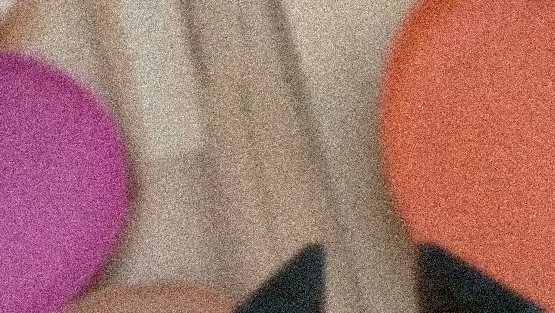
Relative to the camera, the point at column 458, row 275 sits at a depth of 8.4 cm.
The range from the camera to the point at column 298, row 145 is 37.0 cm.
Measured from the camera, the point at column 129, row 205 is 34.0 cm away.
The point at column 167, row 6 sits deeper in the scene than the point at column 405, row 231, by 5.5 cm.
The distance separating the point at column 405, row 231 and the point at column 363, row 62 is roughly 14.8 cm.
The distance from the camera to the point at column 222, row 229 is 33.9 cm.
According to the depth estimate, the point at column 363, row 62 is 40.6 cm from the camera.
